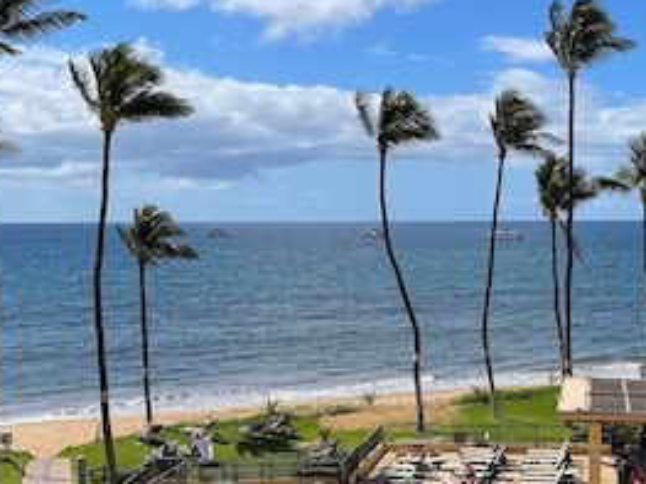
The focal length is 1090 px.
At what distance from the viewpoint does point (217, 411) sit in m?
55.9

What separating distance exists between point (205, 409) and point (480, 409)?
17.9 meters

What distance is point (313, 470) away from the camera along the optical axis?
93.4 feet

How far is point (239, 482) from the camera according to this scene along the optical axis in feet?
90.9

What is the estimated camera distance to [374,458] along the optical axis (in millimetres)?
31040

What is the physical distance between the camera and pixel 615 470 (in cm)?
2824

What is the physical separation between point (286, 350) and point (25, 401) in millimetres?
22412

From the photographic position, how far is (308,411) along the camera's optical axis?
5125cm

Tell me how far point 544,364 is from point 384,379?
12.5 m

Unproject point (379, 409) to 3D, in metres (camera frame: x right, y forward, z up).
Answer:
(2.66, 50.83, -7.80)

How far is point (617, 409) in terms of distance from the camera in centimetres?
2586

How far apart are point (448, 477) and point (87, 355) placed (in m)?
53.3

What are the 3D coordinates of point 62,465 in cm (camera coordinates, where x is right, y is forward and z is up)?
(-802, 3552, -704)

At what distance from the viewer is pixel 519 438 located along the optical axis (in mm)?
34863

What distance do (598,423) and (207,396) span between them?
3948 cm

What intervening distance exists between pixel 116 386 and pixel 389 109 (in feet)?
114

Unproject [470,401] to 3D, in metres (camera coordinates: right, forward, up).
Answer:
(6.71, 49.21, -7.29)

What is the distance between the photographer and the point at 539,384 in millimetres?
59799
